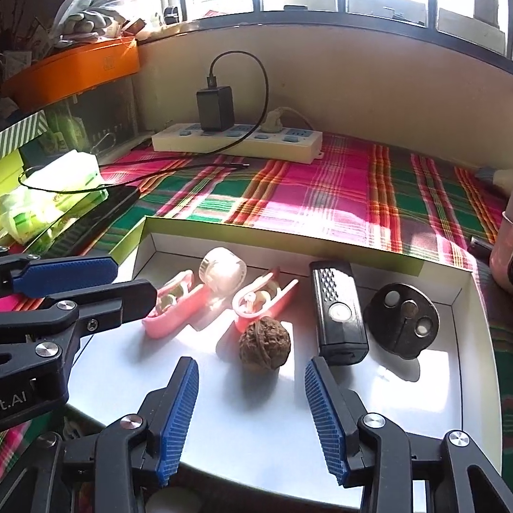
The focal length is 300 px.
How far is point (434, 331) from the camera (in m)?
0.15
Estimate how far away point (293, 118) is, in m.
0.40
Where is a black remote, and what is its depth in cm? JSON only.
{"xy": [343, 344], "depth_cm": 14.4}
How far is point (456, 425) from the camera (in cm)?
12.3
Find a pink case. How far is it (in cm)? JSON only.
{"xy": [281, 300], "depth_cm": 17.5}
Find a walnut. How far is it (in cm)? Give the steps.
Pixel: (265, 341)
Edges: (240, 337), (291, 347)
Apparent span = sqrt((291 - 240)^2 + (347 - 337)^2) = 52 px
True span: about 2.6 cm
Distance from the camera = focal length * true span / apparent span = 300 * 2.6 / 52 = 15.0 cm
